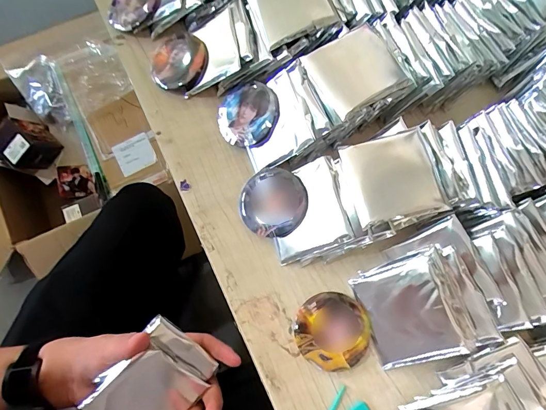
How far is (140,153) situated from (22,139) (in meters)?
0.298

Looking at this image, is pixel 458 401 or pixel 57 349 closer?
pixel 458 401

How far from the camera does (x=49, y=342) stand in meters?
0.388

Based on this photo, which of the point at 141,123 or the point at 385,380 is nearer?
the point at 385,380

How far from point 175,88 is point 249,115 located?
3.99 inches

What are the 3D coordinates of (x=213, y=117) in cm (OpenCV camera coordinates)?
(-7.0, -10.3, 42.6)

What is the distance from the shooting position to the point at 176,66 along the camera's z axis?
432mm

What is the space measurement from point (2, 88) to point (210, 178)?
1.017m

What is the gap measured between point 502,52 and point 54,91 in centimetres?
108.1

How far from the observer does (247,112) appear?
404 mm

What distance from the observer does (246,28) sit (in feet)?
1.392

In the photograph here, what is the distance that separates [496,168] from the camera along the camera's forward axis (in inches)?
13.81

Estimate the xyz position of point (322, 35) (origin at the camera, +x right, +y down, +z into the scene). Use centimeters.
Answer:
(5.6, -19.2, 41.2)

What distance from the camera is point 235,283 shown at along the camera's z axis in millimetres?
375

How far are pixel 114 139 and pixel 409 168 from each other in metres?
0.891

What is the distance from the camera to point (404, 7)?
0.405 metres

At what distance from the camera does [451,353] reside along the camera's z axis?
0.315m

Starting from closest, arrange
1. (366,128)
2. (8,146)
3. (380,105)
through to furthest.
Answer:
(380,105)
(366,128)
(8,146)

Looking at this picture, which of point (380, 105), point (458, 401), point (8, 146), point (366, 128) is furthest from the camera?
point (8, 146)

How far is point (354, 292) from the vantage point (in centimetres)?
37.1

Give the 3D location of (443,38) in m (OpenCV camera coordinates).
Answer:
(0.182, -0.178, 0.388)

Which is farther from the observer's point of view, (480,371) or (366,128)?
(366,128)

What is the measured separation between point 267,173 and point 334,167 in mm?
72
